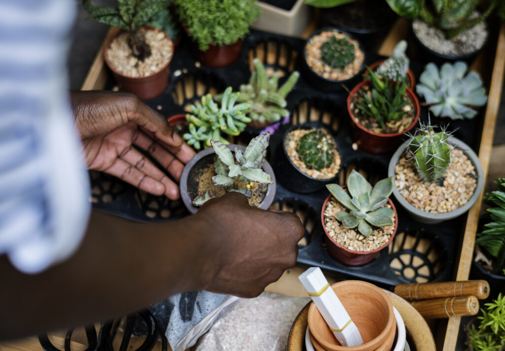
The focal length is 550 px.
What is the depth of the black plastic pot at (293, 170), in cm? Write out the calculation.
Edge pixels: (308, 122), (308, 193)
Physical span ≈ 6.6 cm
Span in the image = 193 − 122 = 71 px
Distance = focal length × physical span / span in the image = 550 × 6.6 / 71 = 51.1 cm
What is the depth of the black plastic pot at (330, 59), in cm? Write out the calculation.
Edge pixels: (302, 59), (365, 59)
Physical span ≈ 6.4 cm
Span in the image = 365 − 302 = 63 px
Distance = focal length × physical span / span in the image = 550 × 6.4 / 63 = 55.9 cm
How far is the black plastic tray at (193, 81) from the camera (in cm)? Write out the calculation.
Edge pixels: (90, 173), (452, 271)
Physical span ≈ 37.0 cm
Span in the image = √((452 − 90)² + (271 − 173)²) = 375 px
Distance = focal length × physical span / span in the image = 550 × 37.0 / 375 = 54.3 cm
